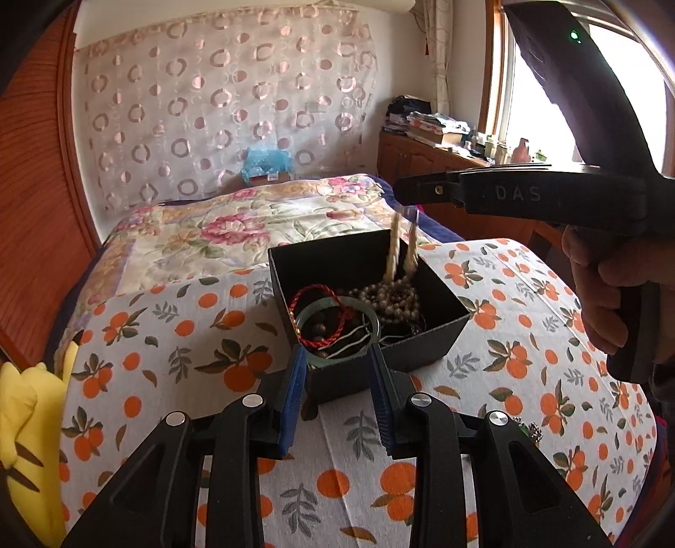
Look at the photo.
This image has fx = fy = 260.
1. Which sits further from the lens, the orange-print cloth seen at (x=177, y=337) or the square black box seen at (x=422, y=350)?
the orange-print cloth
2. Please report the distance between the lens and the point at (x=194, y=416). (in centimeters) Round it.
16 centimeters
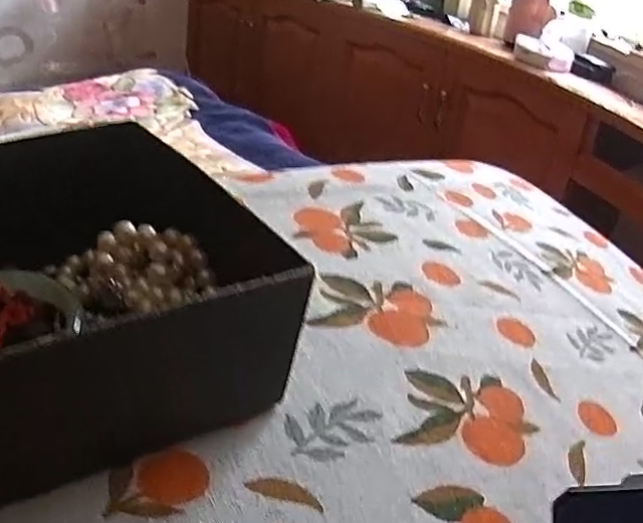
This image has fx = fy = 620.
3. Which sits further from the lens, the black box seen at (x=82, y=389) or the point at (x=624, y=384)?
the point at (x=624, y=384)
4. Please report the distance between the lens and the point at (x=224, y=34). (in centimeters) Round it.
207 centimeters
